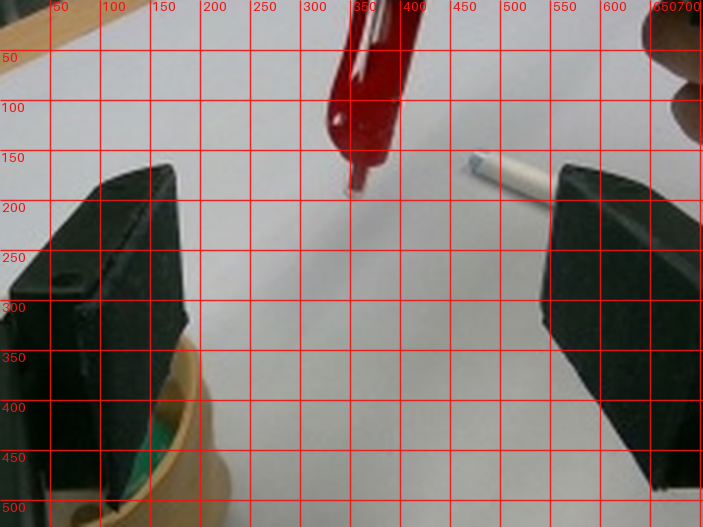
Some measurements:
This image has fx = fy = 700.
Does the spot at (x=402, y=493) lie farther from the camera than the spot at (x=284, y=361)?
no

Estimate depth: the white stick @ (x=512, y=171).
32.7cm

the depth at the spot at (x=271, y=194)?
33.2cm

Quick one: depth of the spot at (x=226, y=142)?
36.2cm

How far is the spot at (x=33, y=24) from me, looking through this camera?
50.2cm

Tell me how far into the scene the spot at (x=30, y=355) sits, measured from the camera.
7.4cm

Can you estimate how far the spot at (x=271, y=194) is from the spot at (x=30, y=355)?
26.1cm

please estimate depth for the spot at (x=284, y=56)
42.6cm

